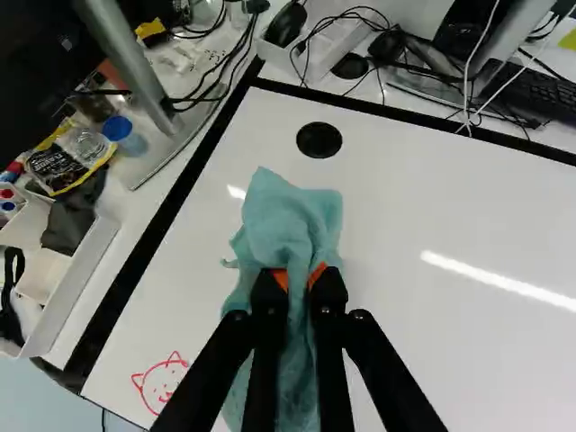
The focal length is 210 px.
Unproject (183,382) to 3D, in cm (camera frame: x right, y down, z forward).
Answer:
(-4.8, 6.8, 9.0)

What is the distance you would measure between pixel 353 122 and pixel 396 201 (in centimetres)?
18.6

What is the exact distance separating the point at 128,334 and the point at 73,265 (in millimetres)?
163

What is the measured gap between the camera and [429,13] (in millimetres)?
436

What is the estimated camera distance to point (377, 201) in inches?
14.58

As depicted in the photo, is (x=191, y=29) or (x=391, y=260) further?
(x=191, y=29)

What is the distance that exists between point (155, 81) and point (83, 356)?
48.6 cm

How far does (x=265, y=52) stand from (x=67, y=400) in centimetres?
153.7

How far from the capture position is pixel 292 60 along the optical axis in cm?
43.9

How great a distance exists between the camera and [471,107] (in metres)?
0.419

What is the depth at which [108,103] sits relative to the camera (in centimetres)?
50.3

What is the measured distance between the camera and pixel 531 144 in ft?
1.329

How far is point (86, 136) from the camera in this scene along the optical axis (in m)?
0.468

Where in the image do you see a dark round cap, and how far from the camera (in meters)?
(319, 140), 0.418 meters

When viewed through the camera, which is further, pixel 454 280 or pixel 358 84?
pixel 358 84

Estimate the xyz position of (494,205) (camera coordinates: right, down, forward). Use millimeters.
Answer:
(342, -31, 363)

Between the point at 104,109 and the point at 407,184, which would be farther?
the point at 104,109

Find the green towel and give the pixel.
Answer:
(286, 223)

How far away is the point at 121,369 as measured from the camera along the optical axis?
0.284 m
